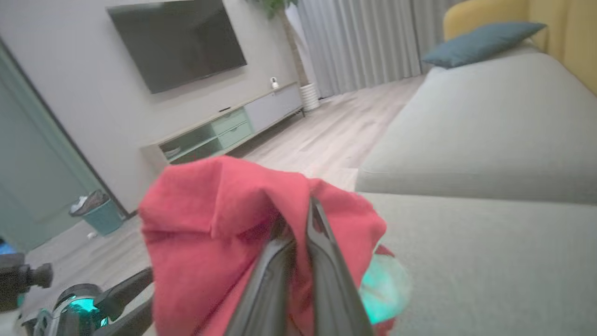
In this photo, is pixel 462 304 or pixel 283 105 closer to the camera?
pixel 462 304

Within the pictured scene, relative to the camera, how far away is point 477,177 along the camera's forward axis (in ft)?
1.501

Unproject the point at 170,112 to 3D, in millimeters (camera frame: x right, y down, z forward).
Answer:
(-1252, -727, 2219)

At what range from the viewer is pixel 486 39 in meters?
1.178

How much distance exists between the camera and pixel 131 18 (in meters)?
1.864

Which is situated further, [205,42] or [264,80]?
[264,80]

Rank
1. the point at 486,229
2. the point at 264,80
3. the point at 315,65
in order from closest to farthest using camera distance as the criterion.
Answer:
the point at 486,229 < the point at 264,80 < the point at 315,65

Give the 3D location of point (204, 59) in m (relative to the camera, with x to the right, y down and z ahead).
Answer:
(-0.980, -1.329, 2.369)

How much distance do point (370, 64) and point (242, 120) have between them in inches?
88.04

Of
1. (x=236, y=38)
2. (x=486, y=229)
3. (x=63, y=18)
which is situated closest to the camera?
(x=486, y=229)

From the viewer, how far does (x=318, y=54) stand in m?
3.795

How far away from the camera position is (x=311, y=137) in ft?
7.438

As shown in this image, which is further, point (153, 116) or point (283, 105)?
point (283, 105)

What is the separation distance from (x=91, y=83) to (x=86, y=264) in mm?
1382

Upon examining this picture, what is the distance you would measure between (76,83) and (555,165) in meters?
2.632

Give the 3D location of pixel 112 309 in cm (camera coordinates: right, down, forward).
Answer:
(-18.3, 12.1, 21.8)

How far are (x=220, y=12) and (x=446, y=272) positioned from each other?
10.395ft

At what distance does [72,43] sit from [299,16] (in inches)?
121.69

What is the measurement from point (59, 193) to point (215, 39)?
6.904 ft

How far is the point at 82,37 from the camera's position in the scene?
168.2 centimetres

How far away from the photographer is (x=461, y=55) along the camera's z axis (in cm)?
120.3

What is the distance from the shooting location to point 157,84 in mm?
2051

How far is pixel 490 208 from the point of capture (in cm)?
31.9
